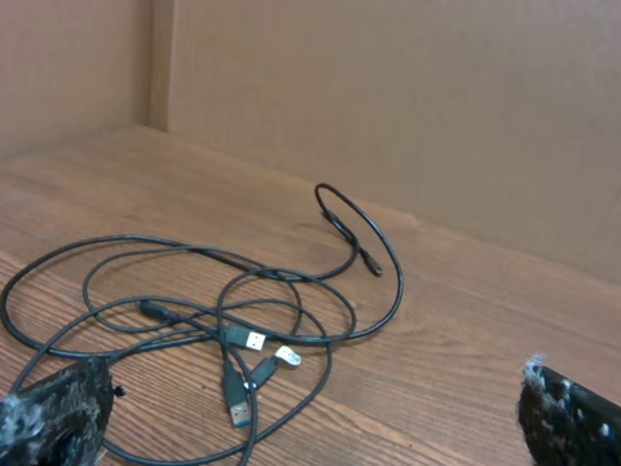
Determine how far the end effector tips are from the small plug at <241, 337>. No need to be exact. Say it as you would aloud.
Twenty-five centimetres
